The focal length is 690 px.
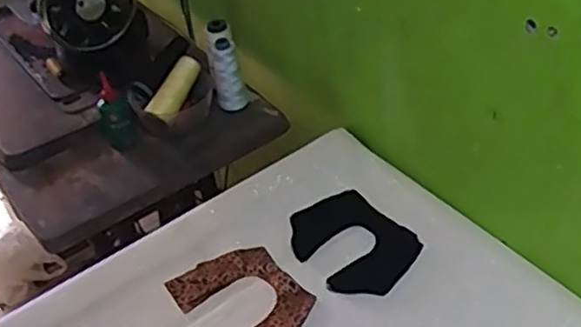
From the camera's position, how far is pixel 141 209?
3.216 feet

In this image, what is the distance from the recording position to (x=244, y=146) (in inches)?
42.40

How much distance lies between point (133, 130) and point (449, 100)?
471 mm

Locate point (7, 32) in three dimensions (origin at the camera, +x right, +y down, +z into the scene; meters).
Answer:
(-0.518, -0.240, 1.309)

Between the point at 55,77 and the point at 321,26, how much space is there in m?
0.468

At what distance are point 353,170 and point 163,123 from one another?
0.304m

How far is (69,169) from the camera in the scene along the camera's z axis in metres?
1.034

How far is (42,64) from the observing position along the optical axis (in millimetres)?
1204

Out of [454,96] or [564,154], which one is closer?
[564,154]

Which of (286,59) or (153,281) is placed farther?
(286,59)

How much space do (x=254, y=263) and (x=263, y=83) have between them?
43.0 cm

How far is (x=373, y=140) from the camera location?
103.2cm

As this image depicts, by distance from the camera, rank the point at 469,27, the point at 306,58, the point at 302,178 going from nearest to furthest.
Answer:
the point at 469,27, the point at 302,178, the point at 306,58

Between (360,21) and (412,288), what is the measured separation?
338 millimetres

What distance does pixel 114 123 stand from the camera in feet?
3.299

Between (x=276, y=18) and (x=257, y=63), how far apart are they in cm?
12.5

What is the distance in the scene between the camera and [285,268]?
82.6cm

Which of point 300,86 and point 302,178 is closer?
point 302,178

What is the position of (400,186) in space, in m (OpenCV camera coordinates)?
(0.142, 0.030, 0.881)

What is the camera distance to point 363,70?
93.4 centimetres

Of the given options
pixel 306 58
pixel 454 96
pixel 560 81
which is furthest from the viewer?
pixel 306 58

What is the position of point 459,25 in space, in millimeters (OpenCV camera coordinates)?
(179, -146, 723)

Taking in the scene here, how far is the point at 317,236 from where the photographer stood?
0.857m
